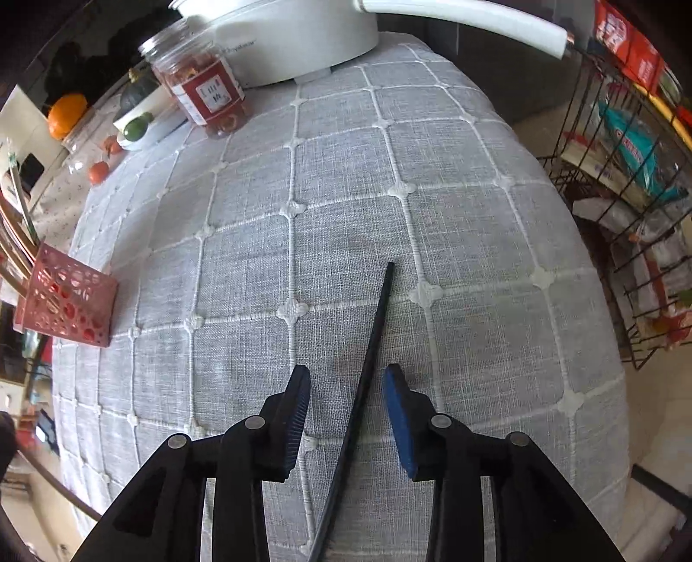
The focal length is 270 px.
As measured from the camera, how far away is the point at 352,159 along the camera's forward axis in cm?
16.7

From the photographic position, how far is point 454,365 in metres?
0.119

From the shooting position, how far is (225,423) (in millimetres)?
131

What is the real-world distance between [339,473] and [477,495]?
8.3 centimetres

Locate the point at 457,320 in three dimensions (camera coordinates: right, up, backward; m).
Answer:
(0.055, -0.008, -0.125)

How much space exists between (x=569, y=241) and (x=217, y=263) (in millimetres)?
232

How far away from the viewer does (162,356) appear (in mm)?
151

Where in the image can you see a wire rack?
[627,173]

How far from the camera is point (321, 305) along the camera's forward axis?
141mm

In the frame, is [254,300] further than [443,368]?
Yes

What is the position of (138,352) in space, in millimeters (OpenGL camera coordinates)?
(-163, -38, -157)

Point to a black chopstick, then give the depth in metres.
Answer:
(372, 346), 0.129 metres

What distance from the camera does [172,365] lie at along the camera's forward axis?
14.8cm

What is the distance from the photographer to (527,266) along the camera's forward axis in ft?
0.408

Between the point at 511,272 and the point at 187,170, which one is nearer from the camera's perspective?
the point at 511,272

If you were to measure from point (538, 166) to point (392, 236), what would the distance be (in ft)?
0.439

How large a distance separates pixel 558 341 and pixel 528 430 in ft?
0.161

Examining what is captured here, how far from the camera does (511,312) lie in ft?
0.394

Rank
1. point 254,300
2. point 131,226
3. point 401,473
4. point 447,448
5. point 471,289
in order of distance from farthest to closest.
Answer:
point 131,226 > point 254,300 > point 471,289 > point 401,473 > point 447,448
